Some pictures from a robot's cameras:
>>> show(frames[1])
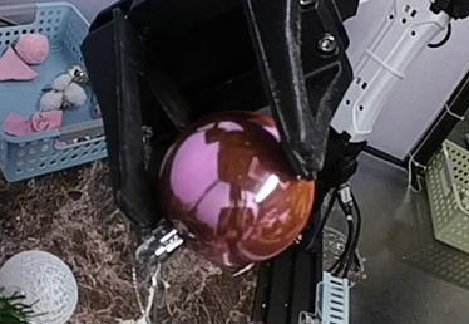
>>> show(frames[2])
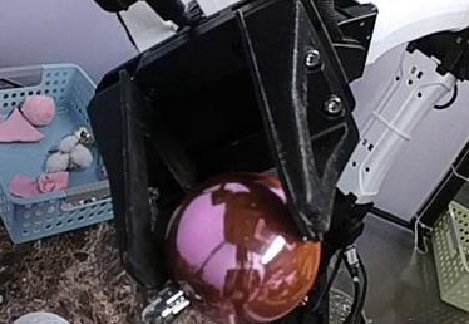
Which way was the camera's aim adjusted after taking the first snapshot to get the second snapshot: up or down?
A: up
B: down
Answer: A
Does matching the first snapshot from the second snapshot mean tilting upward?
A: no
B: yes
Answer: A
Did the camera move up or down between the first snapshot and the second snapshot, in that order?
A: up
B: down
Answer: A
